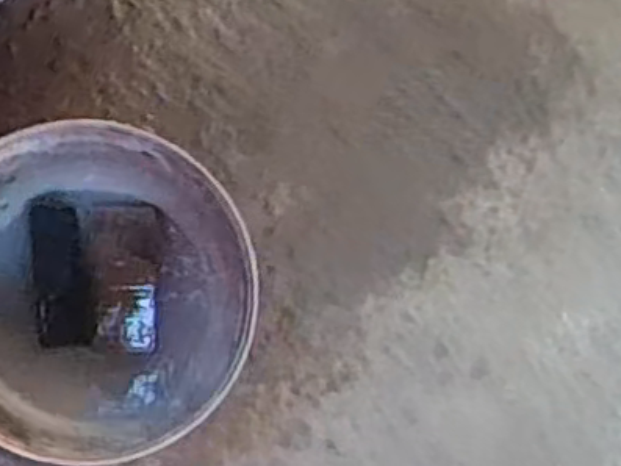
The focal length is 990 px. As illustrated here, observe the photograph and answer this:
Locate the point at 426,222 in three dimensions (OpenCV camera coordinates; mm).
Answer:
(144, -12, 1246)

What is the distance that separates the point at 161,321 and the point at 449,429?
38.4cm

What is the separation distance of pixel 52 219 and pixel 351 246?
1.145ft

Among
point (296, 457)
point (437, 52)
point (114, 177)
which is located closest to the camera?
point (114, 177)

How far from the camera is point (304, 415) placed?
1151 mm

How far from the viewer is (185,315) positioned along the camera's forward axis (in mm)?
1038

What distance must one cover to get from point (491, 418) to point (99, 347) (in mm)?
478

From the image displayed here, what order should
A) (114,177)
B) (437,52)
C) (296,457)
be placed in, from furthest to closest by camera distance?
(437,52)
(296,457)
(114,177)

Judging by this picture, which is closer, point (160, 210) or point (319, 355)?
point (160, 210)

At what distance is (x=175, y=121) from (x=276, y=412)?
0.364m

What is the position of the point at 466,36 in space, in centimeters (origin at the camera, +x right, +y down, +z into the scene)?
(20.3, -25.5, 132.0)

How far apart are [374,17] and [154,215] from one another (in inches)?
16.20

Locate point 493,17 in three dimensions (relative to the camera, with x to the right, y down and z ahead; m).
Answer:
(0.233, -0.274, 1.298)

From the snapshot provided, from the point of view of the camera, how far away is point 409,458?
1161 millimetres

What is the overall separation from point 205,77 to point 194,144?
0.264ft

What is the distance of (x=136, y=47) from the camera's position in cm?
117.4

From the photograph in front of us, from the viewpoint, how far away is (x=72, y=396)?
1.038 metres

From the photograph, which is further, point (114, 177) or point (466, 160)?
point (466, 160)

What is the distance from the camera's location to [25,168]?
904 mm

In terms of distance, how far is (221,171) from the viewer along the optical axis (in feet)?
3.889

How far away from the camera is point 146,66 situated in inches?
46.34

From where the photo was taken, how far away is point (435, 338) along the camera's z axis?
118.4 cm
